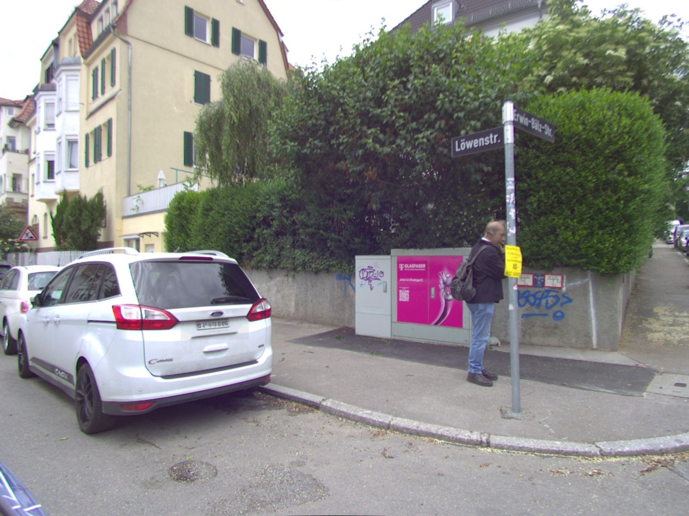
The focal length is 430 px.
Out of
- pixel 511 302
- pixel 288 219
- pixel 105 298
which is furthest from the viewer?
pixel 288 219

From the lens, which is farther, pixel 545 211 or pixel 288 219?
pixel 288 219

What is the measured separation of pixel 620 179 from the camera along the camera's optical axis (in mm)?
5871

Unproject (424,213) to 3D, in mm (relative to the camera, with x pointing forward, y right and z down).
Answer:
(6682, 1241, -675)

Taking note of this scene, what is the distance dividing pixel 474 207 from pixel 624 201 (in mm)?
1921

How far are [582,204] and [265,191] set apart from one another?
654 centimetres

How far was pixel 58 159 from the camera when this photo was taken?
24.2m

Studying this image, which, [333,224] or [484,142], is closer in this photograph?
[484,142]

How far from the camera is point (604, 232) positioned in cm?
592

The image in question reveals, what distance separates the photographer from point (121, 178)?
1955cm

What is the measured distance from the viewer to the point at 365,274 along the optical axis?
7652 millimetres

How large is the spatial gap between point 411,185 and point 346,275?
9.08 feet

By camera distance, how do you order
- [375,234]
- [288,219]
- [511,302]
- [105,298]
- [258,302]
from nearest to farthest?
1. [105,298]
2. [511,302]
3. [258,302]
4. [375,234]
5. [288,219]

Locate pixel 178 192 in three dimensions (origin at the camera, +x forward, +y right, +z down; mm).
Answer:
(15704, -6101, -2342)

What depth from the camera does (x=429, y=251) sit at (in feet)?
22.7

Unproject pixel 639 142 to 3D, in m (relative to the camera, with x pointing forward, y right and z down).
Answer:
(5.64, 3.84, -1.47)

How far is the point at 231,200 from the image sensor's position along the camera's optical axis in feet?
36.1

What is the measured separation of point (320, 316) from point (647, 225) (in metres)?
5.88

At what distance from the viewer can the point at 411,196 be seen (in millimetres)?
6516

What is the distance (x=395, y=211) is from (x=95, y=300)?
5264 millimetres

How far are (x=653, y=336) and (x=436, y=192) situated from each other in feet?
13.0

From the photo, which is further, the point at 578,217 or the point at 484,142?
the point at 578,217

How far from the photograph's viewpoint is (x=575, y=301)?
6131mm
